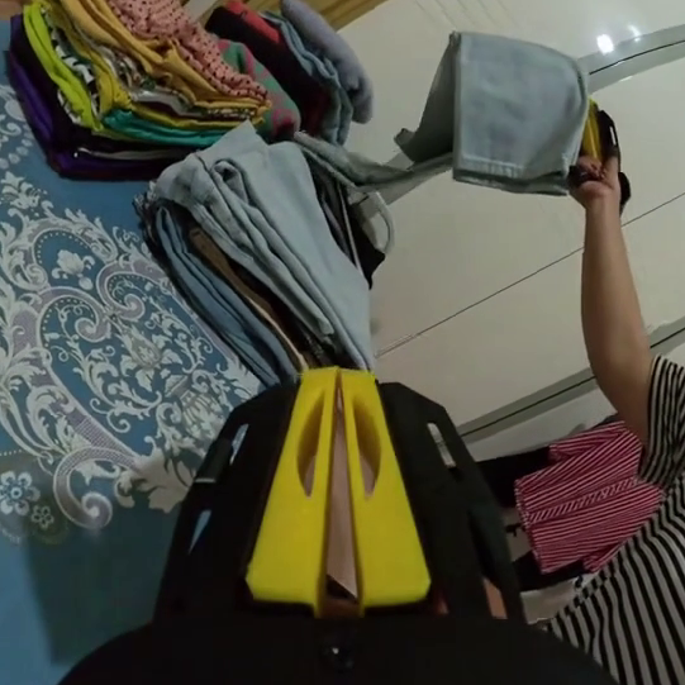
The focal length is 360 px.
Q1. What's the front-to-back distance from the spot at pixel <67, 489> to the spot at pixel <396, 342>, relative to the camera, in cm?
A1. Around 148.3 cm.

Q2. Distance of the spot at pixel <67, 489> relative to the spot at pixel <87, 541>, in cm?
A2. Around 5.1 cm.

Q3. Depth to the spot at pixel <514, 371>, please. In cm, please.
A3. Around 167.4 cm.

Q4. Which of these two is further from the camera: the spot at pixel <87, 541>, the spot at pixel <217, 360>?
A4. The spot at pixel <217, 360>.

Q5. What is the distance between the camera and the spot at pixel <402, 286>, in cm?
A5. Around 160.7 cm.

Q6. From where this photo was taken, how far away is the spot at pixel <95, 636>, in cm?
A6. Around 18.6 cm.

